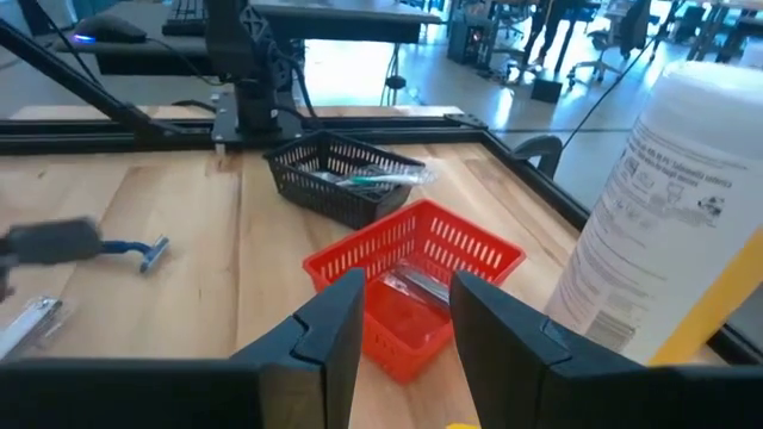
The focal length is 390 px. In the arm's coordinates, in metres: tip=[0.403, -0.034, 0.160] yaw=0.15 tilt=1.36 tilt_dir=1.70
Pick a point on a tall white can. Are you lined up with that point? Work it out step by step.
Tall white can: at (663, 269)
Going straight down, the gripper lands: below the image
Gap right in the image ≈ 0.174 m
Gap up in the image ≈ 0.101 m
Image right, in the arm's axes = (cos(yaw), sin(yaw)) = (cos(0.15), sin(0.15)) = (0.989, 0.149)
Image up, in the arm's axes = (-sin(yaw), cos(yaw)) = (-0.149, 0.989)
Move = gap right × image right + gap up × image up = 0.174 × (0.989, 0.149) + 0.101 × (-0.149, 0.989) = (0.157, 0.126) m
New position = tip + move = (0.403, -0.034) + (0.157, 0.126) = (0.560, 0.092) m
Distance to move = √(0.157² + 0.126²) = 0.201 m
Lined up (within 0.02 m)? 0.201 ≥ 0.02, so no
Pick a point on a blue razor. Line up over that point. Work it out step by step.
Blue razor: at (112, 248)
Going straight down, the gripper lands: below the image
Gap right in the image ≈ -0.238 m
Gap up in the image ≈ 0.192 m
Image right, in the arm's axes = (cos(yaw), sin(yaw)) = (cos(0.15), sin(0.15)) = (0.989, 0.149)
Image up, in the arm's axes = (-sin(yaw), cos(yaw)) = (-0.149, 0.989)
Move = gap right × image right + gap up × image up = -0.238 × (0.989, 0.149) + 0.192 × (-0.149, 0.989) = (-0.264, 0.154) m
New position = tip + move = (0.403, -0.034) + (-0.264, 0.154) = (0.139, 0.120) m
Distance to move = √((-0.264)² + 0.154²) = 0.306 m
Lined up to begin with (within 0.02 m)? 0.306 ≥ 0.02, so no
